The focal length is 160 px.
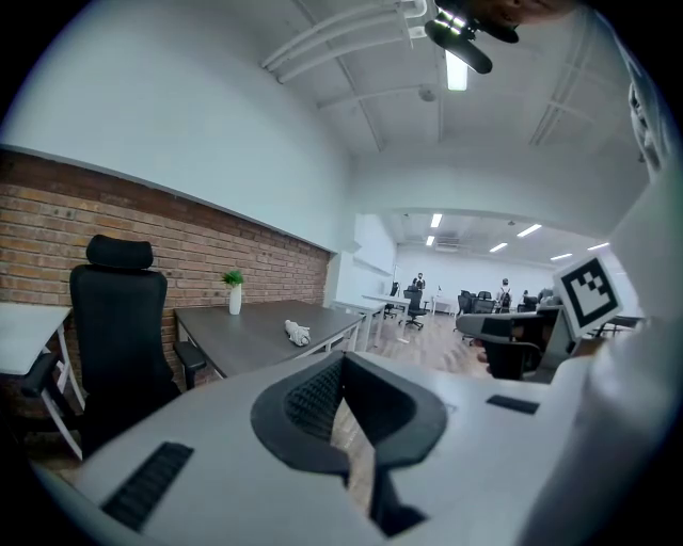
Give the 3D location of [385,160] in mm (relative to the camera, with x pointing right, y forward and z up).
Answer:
(720, 2204, 1774)

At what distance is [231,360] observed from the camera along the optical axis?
45.2cm

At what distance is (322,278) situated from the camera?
227.5 centimetres

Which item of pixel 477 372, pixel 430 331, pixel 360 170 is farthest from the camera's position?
pixel 430 331

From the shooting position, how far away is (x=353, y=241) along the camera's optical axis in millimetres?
2227

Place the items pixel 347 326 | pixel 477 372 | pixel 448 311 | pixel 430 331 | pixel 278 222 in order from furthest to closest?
1. pixel 448 311
2. pixel 430 331
3. pixel 477 372
4. pixel 278 222
5. pixel 347 326

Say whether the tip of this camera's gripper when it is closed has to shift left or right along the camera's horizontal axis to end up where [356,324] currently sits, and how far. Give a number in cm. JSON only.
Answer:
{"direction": "right", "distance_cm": 13.2}

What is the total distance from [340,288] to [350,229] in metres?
0.86

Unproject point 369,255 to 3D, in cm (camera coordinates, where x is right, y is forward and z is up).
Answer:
(68.8, 371.6, 39.1)

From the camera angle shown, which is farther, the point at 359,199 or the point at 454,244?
the point at 454,244

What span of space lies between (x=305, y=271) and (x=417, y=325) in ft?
11.18

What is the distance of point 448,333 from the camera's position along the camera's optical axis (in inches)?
137.20

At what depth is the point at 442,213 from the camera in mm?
2020

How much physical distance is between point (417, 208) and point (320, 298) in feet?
6.10

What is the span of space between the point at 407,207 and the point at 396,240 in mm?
4454

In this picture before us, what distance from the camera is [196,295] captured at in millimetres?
858

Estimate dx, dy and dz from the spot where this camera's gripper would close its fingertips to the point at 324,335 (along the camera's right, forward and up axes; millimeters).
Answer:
(-95, 758, -305)

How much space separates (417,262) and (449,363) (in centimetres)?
482.7

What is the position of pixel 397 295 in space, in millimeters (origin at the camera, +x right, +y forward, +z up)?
(1852, 5021, -779)

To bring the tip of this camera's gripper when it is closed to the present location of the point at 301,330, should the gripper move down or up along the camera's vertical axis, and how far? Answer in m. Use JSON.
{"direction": "down", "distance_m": 0.223}

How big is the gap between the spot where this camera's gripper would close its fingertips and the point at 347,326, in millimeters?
1041

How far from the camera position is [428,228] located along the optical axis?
5.20 m

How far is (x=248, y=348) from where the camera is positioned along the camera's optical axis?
569mm

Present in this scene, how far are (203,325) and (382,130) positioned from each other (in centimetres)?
304.4

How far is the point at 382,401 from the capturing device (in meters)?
0.07

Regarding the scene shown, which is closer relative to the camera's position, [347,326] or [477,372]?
[347,326]

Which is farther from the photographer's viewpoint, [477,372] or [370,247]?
[370,247]
